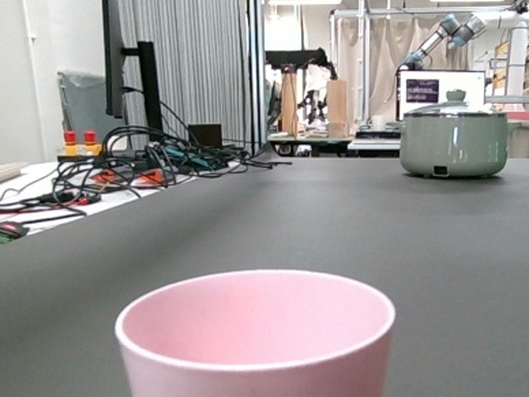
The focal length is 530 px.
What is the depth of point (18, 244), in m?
0.59
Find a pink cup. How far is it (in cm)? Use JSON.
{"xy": [258, 367], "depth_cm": 11.0}
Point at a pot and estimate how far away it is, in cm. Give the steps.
Position in the image: (451, 139)
Endpoints: (401, 139), (507, 139)
Apparent size = 507 − 401 = 106 px
True size ≈ 23.5 cm
Distance from the camera = focal length × true size ÷ apparent size = 530 × 23.5 ÷ 106 = 117.5 cm
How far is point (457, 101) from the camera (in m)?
1.21
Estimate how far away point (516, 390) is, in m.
0.27
